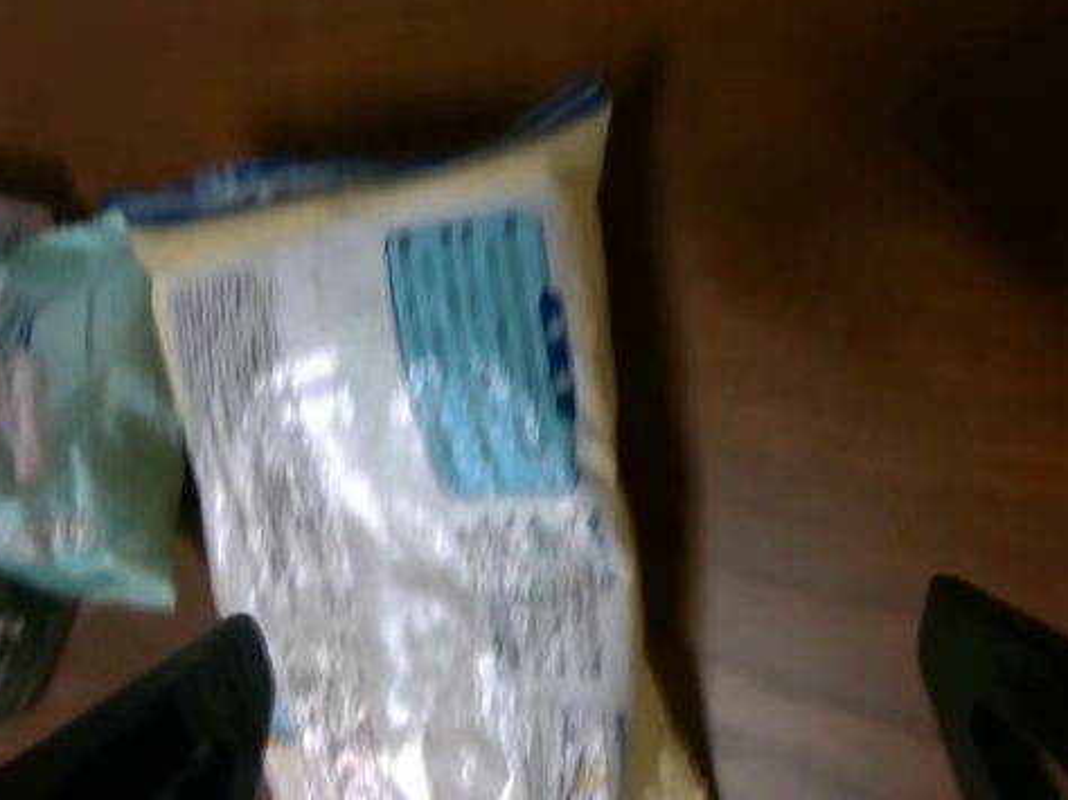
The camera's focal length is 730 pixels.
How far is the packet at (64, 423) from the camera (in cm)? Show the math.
Physical size ≈ 11.6 cm
Edge pixels: (53, 592), (79, 225)
Apparent size = √((79 - 53)² + (592 - 225)²) = 368 px
Depth = focal length × physical size / apparent size = 730 × 11.6 / 368 = 23.0 cm
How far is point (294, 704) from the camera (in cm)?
18.2
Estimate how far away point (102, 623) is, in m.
0.268
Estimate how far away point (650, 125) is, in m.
0.175
